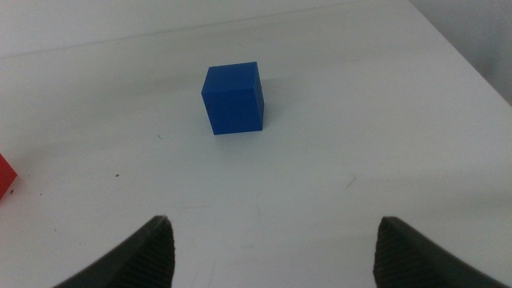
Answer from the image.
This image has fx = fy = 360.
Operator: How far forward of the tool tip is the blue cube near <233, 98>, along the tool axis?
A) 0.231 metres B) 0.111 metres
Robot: A)
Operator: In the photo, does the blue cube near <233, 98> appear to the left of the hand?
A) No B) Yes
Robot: B)
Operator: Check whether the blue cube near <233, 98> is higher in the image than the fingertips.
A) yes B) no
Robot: A)
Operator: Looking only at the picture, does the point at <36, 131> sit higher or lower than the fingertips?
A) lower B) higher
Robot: B)
